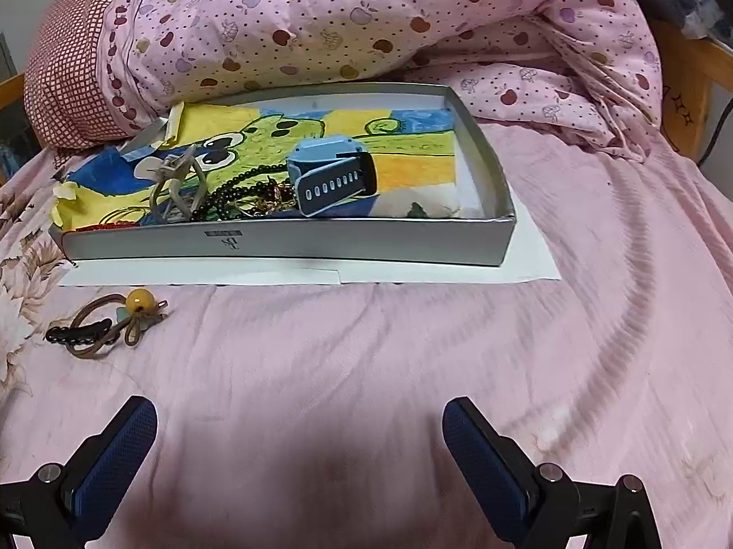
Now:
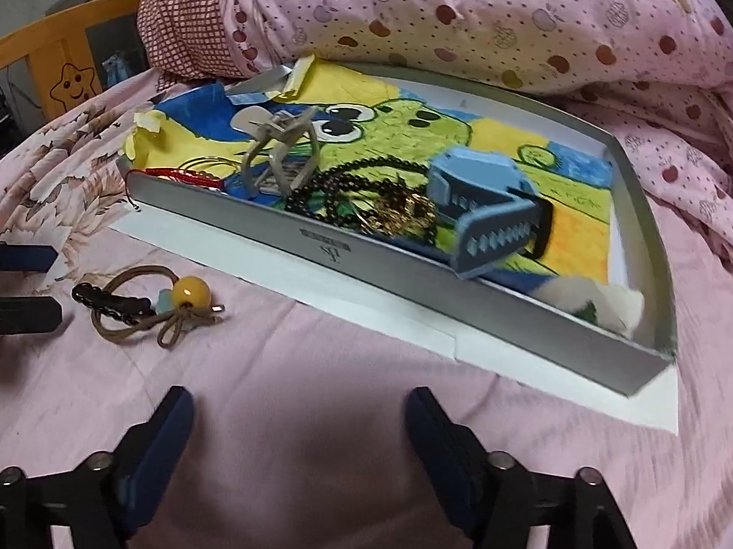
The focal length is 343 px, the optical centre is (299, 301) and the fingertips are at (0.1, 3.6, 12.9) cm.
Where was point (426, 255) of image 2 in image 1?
[292, 217]
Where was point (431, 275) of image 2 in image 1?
[303, 231]
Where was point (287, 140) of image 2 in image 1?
[178, 176]
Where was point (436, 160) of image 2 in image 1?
[289, 155]
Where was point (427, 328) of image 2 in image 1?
[315, 270]
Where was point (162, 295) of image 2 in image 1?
[118, 311]
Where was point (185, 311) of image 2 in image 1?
[139, 314]
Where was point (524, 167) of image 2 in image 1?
[371, 138]
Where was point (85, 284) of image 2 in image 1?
[55, 328]
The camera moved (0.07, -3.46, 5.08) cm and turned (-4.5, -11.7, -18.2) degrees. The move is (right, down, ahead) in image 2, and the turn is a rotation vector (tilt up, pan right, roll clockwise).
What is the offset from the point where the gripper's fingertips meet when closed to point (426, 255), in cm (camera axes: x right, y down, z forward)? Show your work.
Match in image 1: (292, 217)
Lens distortion: small
With the camera's turn undone = (292, 217) rotated by (4.5, 11.7, 18.2) degrees = (395, 199)
Parallax in y = 199 − 255 = -56 px
Pixels from centre = 199 − 301 = -102 px
Depth = (focal length × move down − pixels from centre × move ahead) ÷ parallax = (343 × (-3.46) − (-102) × 5.08) ÷ (-56) = (-1186.78 − (-518.16)) ÷ (-56) = -668.62 ÷ (-56) = 11.9 cm
Right of the camera ≈ 4.7 cm
Down from the camera ≈ -1.7 cm
Offset = (right, down, depth) − fingertips = (4.7, -1.7, 11.9) − (0.1, 3.6, 12.9) = (4.6, -5.3, -1.0) cm
Between the fingers? no
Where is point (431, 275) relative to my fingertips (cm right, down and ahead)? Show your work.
Match in image 1: (303, 231)
Lens distortion: small
With the camera's turn undone = (303, 231) rotated by (4.5, 11.7, 18.2) degrees = (401, 217)
Parallax in y = 217 − 275 = -58 px
Pixels from centre = 217 − 301 = -84 px
Depth = (focal length × move down − pixels from centre × move ahead) ÷ parallax = (343 × (-3.46) − (-84) × 5.08) ÷ (-58) = (-1186.78 − (-426.72)) ÷ (-58) = -760.06 ÷ (-58) = 13.1 cm
Right of the camera ≈ 5.4 cm
Down from the camera ≈ -1.1 cm
Offset = (right, down, depth) − fingertips = (5.4, -1.1, 13.1) − (0.1, 3.6, 12.9) = (5.3, -4.7, 0.2) cm
Between the fingers? no
